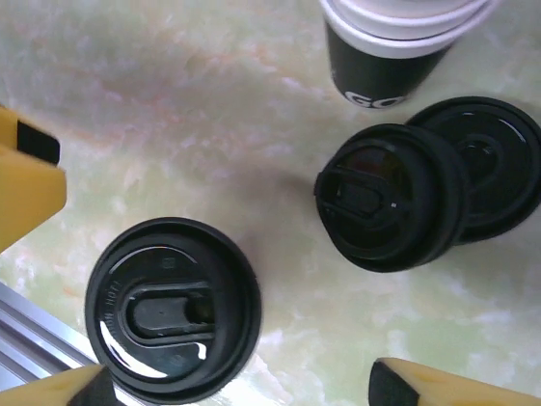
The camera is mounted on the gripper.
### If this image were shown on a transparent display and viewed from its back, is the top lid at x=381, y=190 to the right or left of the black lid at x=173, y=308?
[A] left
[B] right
A

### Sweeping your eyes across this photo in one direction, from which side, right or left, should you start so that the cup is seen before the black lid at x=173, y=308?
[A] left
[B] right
B

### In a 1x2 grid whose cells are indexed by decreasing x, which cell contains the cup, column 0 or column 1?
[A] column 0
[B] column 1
A

